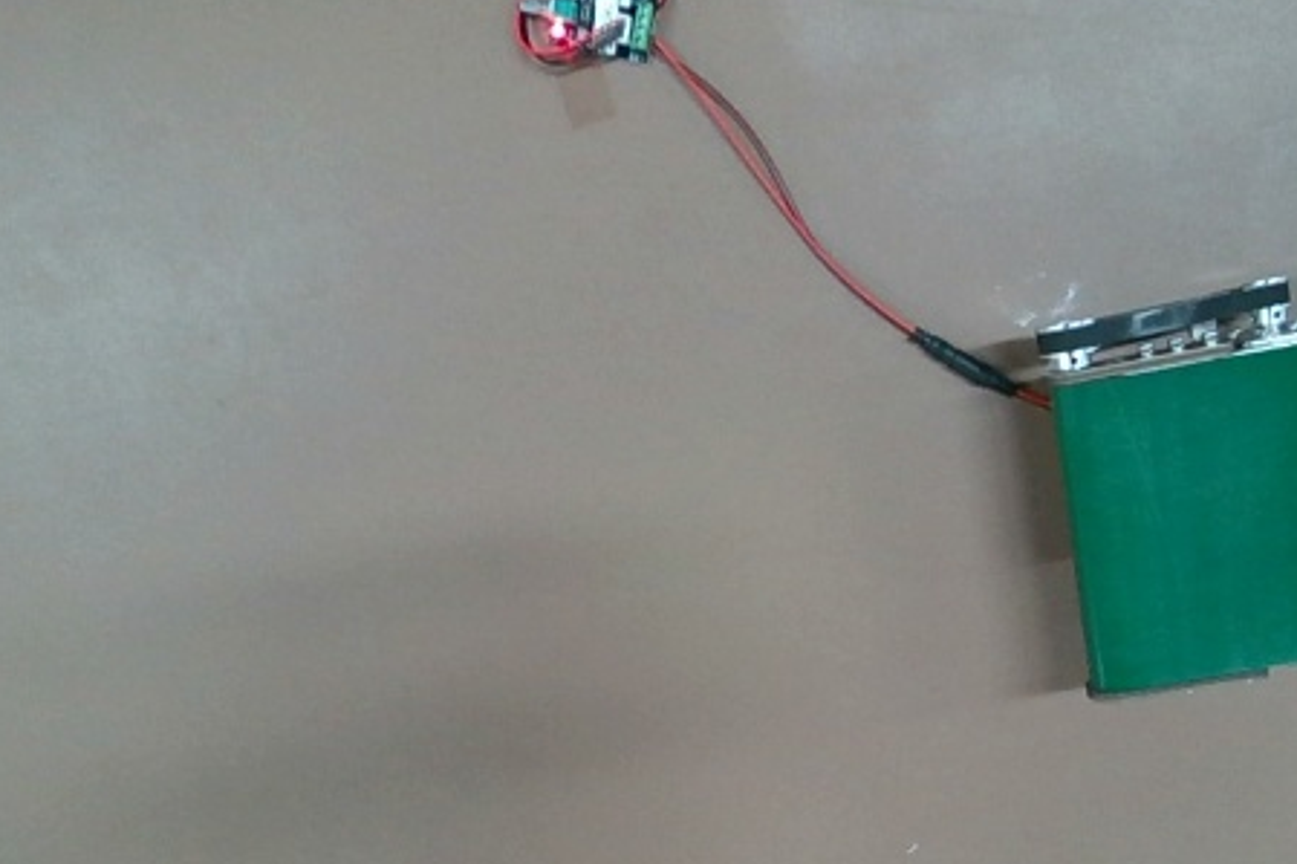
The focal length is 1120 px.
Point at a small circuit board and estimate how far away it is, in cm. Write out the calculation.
Location: (599, 10)
Edges: (547, 5), (655, 27)
Apparent size = sqrt((655 - 547)**2 + (27 - 5)**2) = 110 px
Physical size ~ 5.3 cm
Distance = focal length * physical size / apparent size = 1120 * 5.3 / 110 = 54.0 cm
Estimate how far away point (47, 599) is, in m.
0.623
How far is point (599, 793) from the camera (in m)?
0.630
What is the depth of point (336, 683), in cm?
62.4
